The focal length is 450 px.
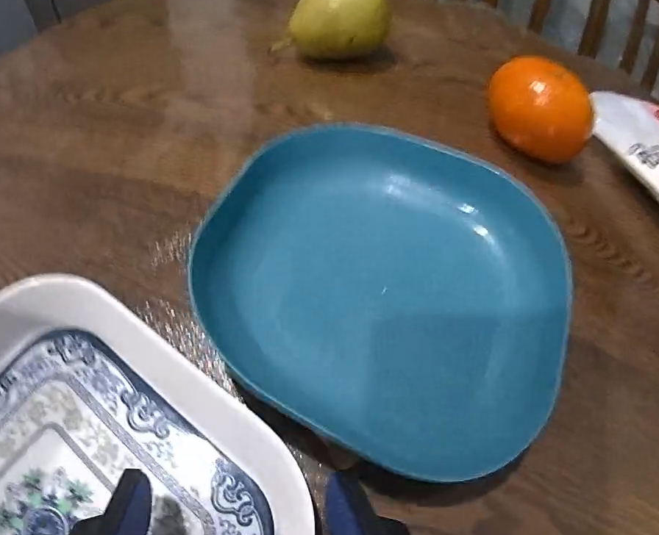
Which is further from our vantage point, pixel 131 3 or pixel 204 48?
pixel 131 3

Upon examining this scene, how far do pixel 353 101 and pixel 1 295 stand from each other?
0.667 feet

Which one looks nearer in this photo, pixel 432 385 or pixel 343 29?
pixel 432 385

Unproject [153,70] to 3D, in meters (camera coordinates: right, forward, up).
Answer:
(-0.107, 0.267, 0.137)

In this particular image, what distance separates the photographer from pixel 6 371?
13.6 cm

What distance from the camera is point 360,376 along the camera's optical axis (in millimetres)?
151

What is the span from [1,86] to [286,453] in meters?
0.349

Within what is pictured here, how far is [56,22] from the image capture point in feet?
2.685

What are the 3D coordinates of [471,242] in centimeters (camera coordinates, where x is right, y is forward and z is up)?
(5.9, 18.2, 1.2)

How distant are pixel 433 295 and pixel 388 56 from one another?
0.194 m

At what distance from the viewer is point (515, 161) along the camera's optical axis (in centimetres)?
23.4

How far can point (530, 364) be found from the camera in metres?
0.144

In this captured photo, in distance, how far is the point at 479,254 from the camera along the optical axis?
0.179 meters

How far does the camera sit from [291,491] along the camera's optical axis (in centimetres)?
11.7

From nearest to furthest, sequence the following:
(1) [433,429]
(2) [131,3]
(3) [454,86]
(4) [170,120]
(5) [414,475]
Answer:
(5) [414,475]
(1) [433,429]
(4) [170,120]
(3) [454,86]
(2) [131,3]

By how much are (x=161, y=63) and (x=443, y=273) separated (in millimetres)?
229

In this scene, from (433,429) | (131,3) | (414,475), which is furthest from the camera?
(131,3)

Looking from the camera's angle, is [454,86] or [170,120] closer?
[170,120]

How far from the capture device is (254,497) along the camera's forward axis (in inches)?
4.83

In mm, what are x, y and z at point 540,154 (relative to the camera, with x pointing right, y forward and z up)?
(114, 222, 64)

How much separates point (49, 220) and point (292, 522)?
17.2 centimetres

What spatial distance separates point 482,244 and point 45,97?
28.3 centimetres

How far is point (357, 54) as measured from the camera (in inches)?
10.41
